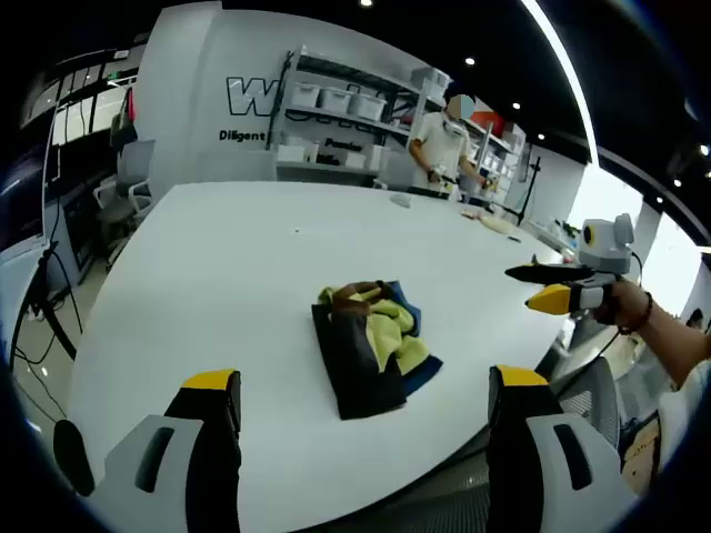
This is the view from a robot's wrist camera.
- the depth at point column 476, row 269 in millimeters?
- roughly 666 mm
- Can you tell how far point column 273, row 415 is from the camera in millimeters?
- roughly 207 mm
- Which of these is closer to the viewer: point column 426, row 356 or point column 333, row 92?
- point column 426, row 356
